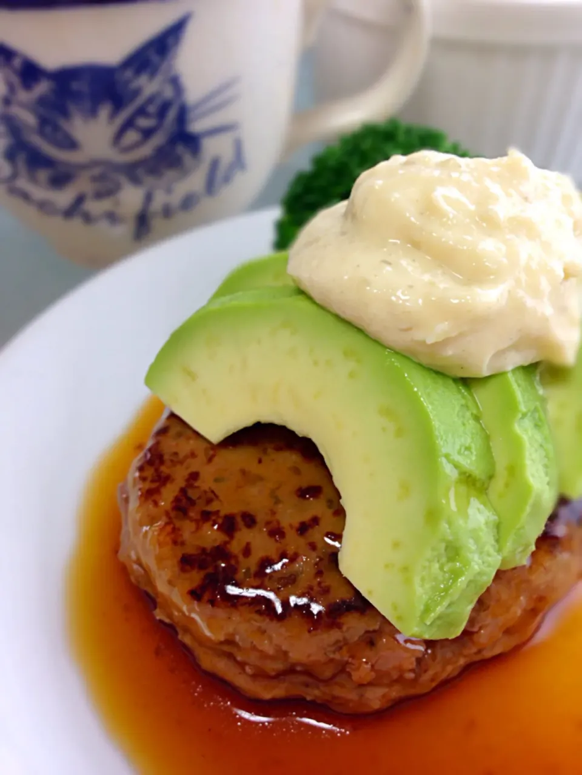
Prompt: Planning a pinch grasp: is the avocado slice at 360,442 narrower than the 10 mm finger gap?
Response: No

